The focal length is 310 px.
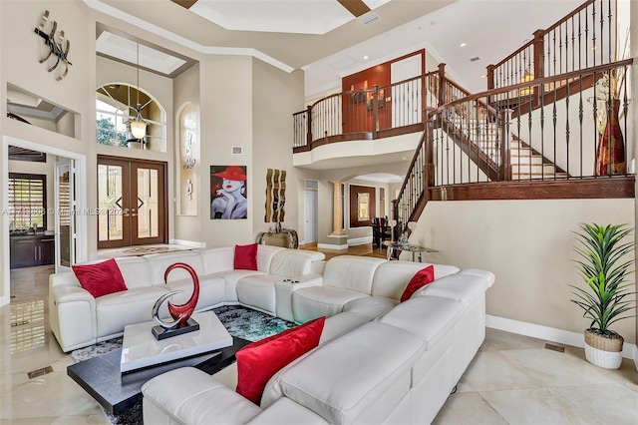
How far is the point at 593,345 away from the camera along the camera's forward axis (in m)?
2.57

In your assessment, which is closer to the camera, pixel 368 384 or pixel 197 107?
pixel 368 384

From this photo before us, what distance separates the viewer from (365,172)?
845 cm

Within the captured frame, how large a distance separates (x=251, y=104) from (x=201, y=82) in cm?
119

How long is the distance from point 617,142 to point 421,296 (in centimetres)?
265

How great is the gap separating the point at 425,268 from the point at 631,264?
70.2 inches

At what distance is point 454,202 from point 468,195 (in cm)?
23

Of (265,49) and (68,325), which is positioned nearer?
(68,325)

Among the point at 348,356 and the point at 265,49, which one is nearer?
the point at 348,356

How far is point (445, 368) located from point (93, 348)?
3020 millimetres

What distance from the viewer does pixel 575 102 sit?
15.4 ft

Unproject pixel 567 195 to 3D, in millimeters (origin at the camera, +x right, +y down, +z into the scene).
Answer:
(2380, -167, 2965)

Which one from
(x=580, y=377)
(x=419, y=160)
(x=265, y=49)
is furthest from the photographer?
(x=265, y=49)

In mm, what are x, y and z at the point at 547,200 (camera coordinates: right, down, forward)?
(2271, -124, 3076)

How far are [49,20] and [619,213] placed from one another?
734cm

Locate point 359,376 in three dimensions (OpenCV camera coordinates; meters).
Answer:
(0.14, 0.55, 1.04)

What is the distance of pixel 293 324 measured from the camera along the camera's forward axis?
341 centimetres

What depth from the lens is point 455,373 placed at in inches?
82.5

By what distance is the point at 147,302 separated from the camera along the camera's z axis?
3.17 metres

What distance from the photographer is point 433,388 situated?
173 cm

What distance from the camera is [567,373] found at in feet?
8.00

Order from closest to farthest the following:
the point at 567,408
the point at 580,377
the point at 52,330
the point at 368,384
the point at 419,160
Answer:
1. the point at 368,384
2. the point at 567,408
3. the point at 580,377
4. the point at 52,330
5. the point at 419,160

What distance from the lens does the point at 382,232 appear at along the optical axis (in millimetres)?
9547
